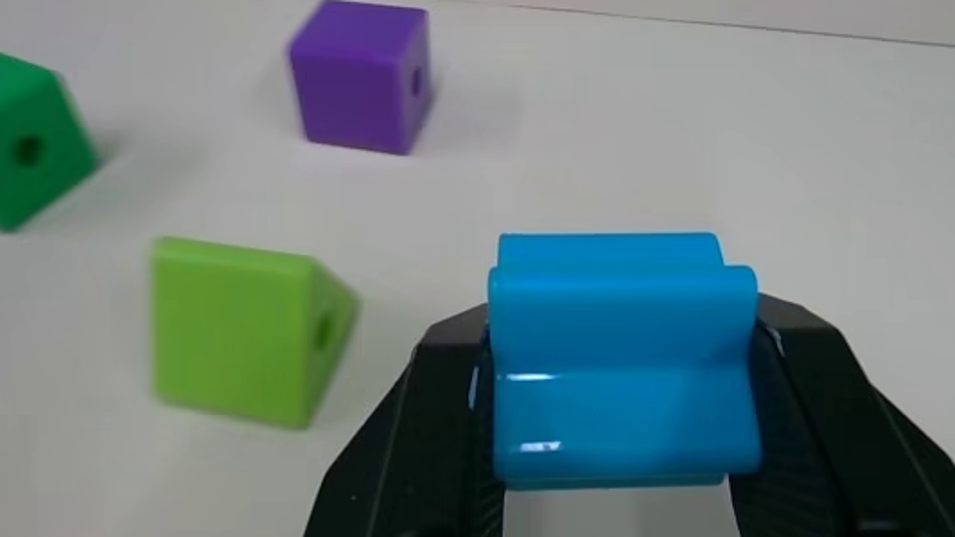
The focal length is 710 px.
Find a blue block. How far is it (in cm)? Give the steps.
Pixel: (625, 351)
Endpoints: (622, 233), (627, 485)
Span in pixels = √((627 − 622)² + (485 − 233)²) = 252 px
True span ≈ 2.9 cm
Depth = focal length × true span ÷ span in pixels = 710 × 2.9 ÷ 252 = 8.2 cm
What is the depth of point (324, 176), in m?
0.18
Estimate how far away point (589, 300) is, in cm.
7.6
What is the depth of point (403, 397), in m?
0.07
